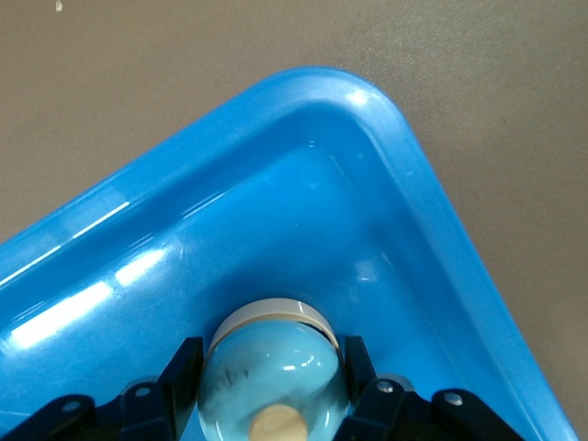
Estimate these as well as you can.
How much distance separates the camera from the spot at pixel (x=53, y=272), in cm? 13.1
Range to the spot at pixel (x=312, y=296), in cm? 15.5
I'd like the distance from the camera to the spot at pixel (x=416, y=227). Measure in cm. 12.5
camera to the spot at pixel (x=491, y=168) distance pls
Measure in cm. 15.3
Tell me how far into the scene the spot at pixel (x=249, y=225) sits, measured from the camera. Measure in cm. 15.1
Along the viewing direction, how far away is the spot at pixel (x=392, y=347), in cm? 15.9
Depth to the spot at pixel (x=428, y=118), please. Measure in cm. 15.0
